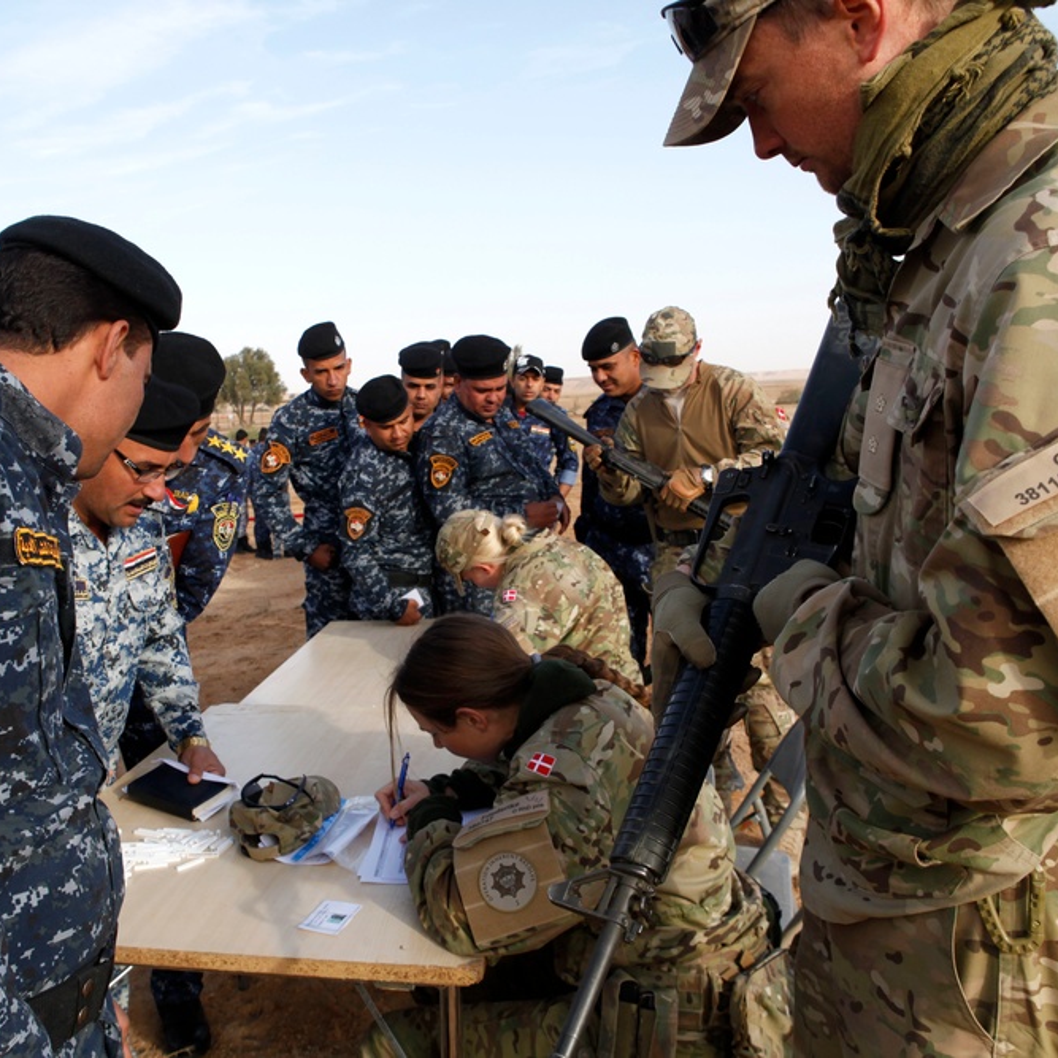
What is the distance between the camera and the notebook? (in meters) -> 2.55
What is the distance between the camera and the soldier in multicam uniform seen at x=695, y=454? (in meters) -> 4.24
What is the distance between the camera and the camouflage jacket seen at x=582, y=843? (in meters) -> 2.06
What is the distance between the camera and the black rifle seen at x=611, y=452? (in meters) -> 4.06
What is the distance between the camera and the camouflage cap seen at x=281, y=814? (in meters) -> 2.32
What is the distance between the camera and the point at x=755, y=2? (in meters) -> 1.37
